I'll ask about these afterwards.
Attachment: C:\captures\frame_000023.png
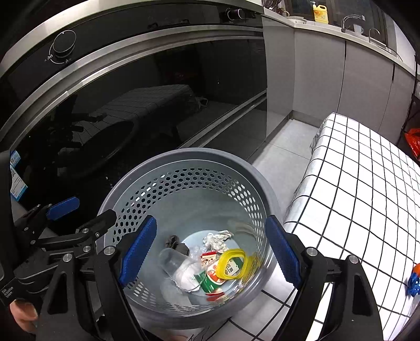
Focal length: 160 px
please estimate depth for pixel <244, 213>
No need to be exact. ~11 inches.
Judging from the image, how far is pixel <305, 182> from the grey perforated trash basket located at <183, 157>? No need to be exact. ~8 inches.
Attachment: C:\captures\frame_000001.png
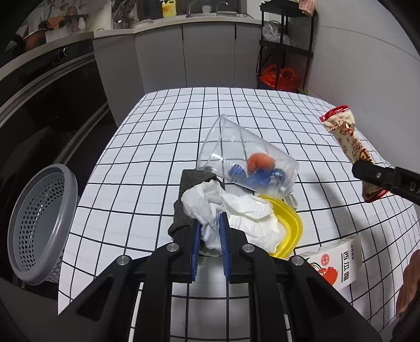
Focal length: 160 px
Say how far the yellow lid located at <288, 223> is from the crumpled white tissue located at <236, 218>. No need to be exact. ~3 inches.
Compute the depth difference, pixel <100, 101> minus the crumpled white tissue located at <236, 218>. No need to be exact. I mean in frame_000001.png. ~18 inches.
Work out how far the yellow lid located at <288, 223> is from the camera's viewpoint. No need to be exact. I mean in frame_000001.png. ~7 inches.
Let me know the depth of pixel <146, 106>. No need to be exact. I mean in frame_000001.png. ~16 inches.
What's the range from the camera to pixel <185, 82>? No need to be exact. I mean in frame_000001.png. ~42 inches.
